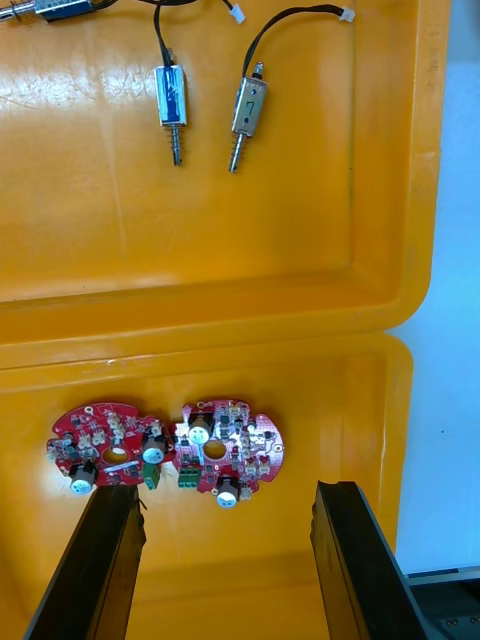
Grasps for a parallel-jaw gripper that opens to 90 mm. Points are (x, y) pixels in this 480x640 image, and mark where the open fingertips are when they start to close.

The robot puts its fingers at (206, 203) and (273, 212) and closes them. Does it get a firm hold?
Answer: No

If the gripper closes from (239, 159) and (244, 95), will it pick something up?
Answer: No

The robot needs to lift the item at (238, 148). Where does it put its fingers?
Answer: [[212, 118], [270, 137]]

